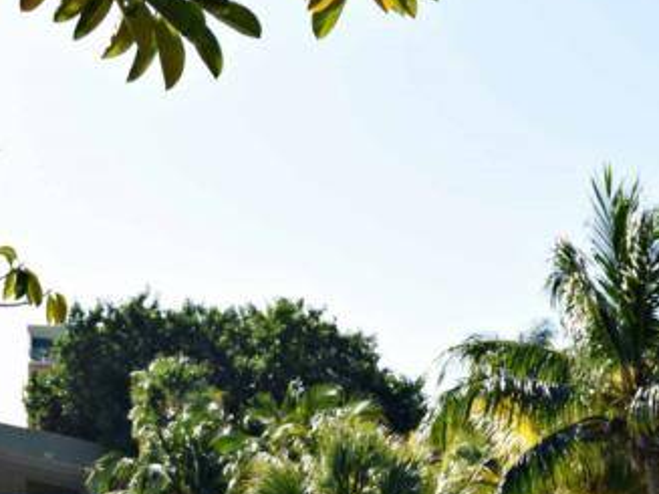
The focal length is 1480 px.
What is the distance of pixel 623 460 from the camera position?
83.1 ft

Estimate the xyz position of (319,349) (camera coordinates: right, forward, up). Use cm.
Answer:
(-46, 6411, -446)

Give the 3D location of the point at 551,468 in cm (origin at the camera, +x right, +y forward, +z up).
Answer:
(337, 2268, -339)

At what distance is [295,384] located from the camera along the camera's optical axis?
182 ft

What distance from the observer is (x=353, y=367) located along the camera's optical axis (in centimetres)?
6354

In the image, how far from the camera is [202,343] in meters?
65.1

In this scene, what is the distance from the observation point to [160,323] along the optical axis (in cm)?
6523

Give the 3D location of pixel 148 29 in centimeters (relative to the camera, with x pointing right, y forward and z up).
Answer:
(-33, 272, 39)

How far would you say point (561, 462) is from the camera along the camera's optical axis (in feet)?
74.8

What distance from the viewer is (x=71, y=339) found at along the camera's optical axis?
65.8m

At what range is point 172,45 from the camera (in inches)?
105

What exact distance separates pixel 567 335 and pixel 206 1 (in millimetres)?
21918

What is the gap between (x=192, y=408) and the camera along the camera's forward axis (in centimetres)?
3764
